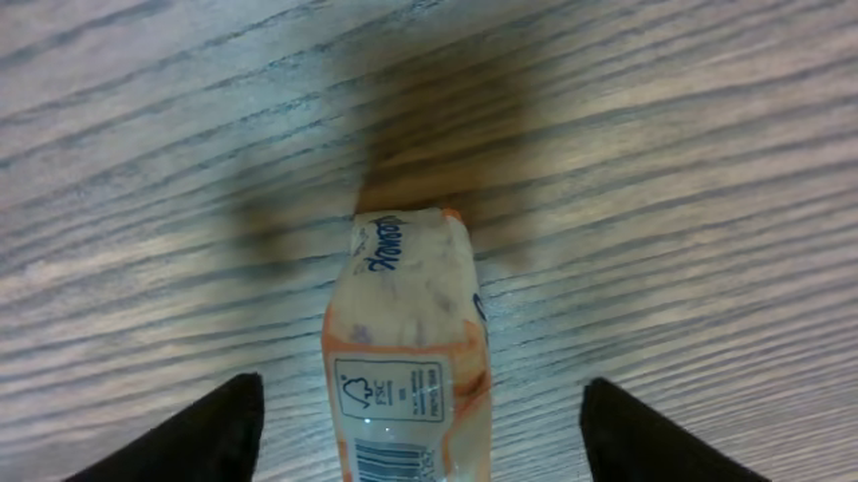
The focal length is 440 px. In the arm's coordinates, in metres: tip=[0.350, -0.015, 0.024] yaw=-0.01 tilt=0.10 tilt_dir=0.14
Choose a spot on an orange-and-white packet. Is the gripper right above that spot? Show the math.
Orange-and-white packet: pixel (408, 350)
Spot straight below the gripper: (414, 319)
Offset right in the image ≈ -0.003 m
Offset up in the image ≈ 0.025 m (as if seen from straight overhead; perspective puts the point's pixel below the landing spot)
Image right, in the arm's axes = (cos(yaw), sin(yaw)) = (cos(-0.01), sin(-0.01)) = (1.000, -0.010)
Image up, in the arm's axes = (-sin(yaw), cos(yaw)) = (0.010, 1.000)
Move = offset right * image right + offset up * image up = -0.003 * (1.000, -0.010) + 0.025 * (0.010, 1.000) = (-0.003, 0.025) m
Target = tip + move = (0.350, -0.015) + (-0.003, 0.025) = (0.347, 0.010) m
Length of the move = sqrt((-0.003)^2 + 0.025^2) = 0.025 m
Lined up (within 0.02 m)? 0.025 >= 0.02, so no
